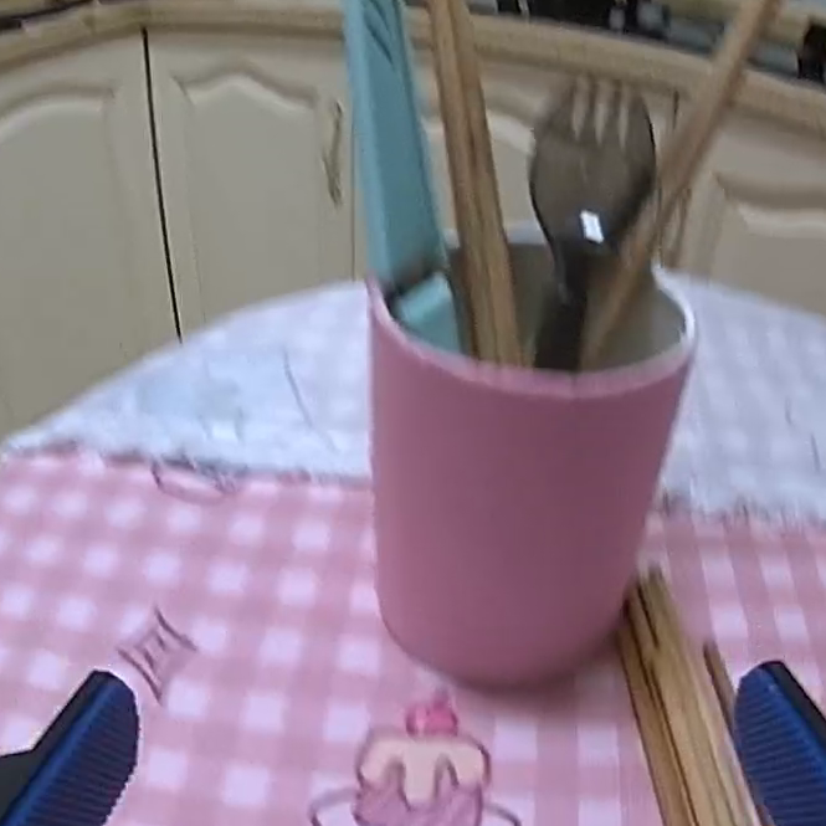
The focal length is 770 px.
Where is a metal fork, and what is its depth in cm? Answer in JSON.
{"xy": [595, 162], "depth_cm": 19.1}
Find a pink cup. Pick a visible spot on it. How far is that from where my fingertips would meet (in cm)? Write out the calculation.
Where the fingertips would meet: at (432, 663), depth ≈ 13.1 cm
Pink cup: at (512, 481), depth ≈ 17.0 cm
Ahead = object depth - fingertip depth = 17.0 - 13.1 = 3.9 cm
Right of the fingertips ≈ 1.8 cm
Down from the fingertips ≈ -3.1 cm
Distance = sqrt(ahead^2 + right^2 + down^2) = sqrt(3.9^2 + 1.8^2 + (-3.1)^2) = 5.3 cm
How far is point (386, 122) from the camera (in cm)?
17.7
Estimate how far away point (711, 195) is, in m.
0.718
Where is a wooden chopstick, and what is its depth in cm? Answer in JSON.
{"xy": [712, 99], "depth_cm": 18.1}
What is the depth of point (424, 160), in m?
0.189
